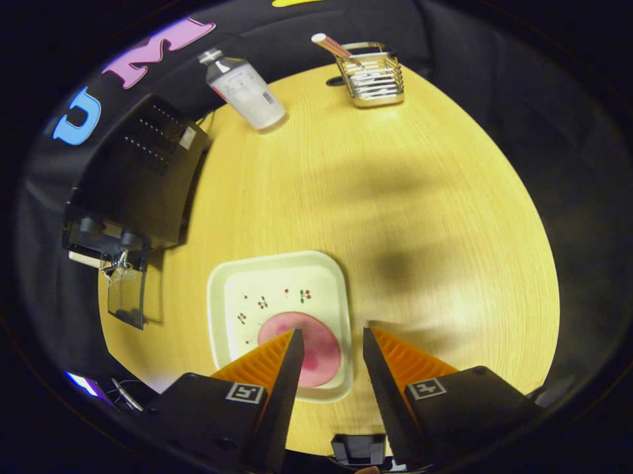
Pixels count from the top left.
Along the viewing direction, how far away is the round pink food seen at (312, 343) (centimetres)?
16.2 centimetres

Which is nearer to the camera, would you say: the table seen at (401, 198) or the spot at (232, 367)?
the spot at (232, 367)

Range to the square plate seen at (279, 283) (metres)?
0.197 metres

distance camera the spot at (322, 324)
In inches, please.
6.5 inches

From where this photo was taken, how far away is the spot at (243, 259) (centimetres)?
22.5 centimetres

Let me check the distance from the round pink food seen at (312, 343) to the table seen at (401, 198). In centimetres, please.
16.3 centimetres

